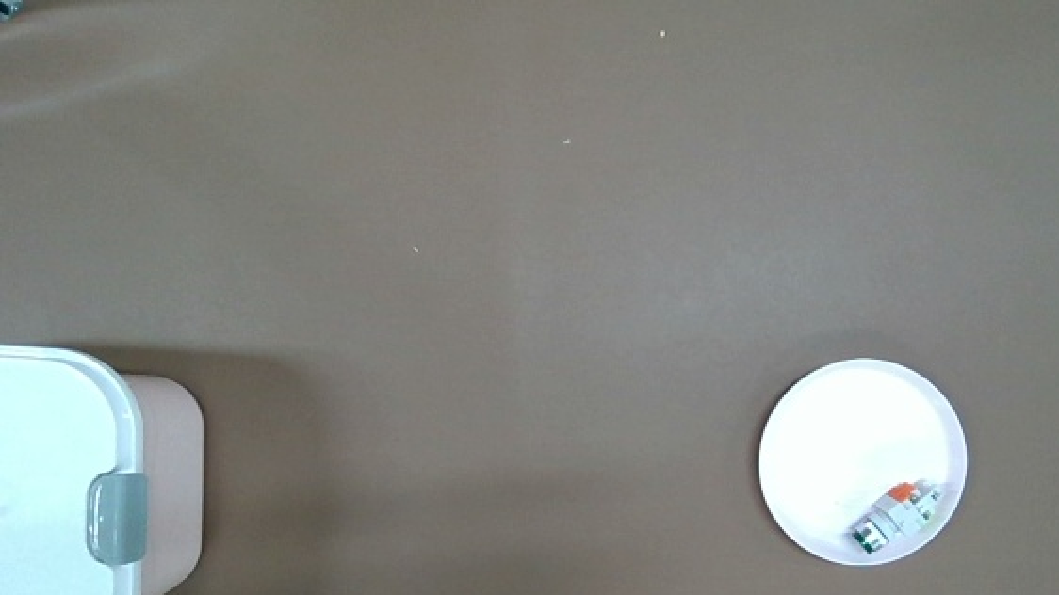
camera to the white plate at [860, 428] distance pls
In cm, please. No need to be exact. 65 centimeters
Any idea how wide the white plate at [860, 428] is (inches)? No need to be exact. 7 inches
